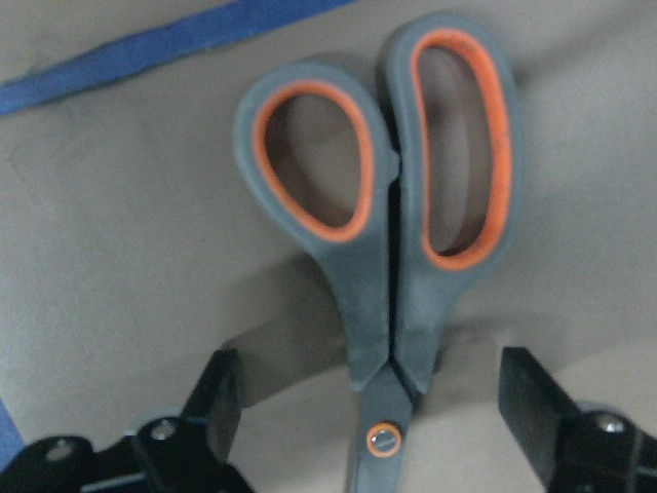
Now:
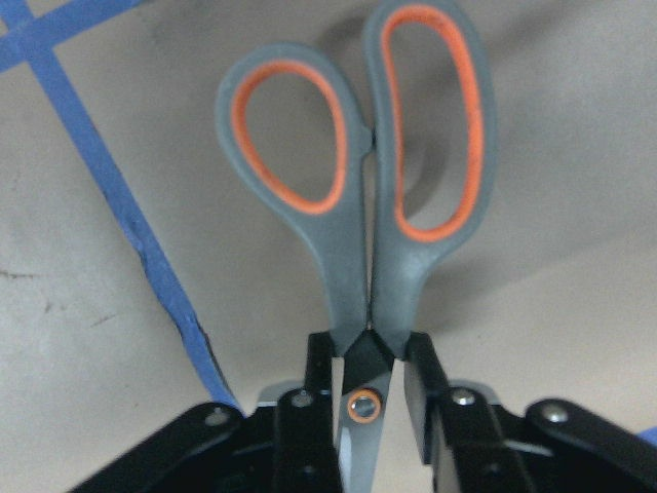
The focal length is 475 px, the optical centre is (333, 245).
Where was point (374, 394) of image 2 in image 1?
moved
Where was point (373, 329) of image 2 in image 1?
moved
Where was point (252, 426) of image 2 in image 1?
on the gripper
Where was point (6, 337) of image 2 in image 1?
out of view
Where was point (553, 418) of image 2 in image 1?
on the gripper
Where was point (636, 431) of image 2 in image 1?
out of view
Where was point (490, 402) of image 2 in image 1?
on the gripper
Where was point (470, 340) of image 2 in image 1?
out of view
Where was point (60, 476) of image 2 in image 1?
out of view
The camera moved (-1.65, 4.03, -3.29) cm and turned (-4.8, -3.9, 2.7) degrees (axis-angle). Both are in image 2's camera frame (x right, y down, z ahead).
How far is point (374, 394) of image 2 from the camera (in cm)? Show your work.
Same point in image 1: it moved, so can't triangulate
Depth: about 14.0 cm
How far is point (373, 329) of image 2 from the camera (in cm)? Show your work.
Same point in image 1: it moved, so can't triangulate
Depth: about 14.4 cm
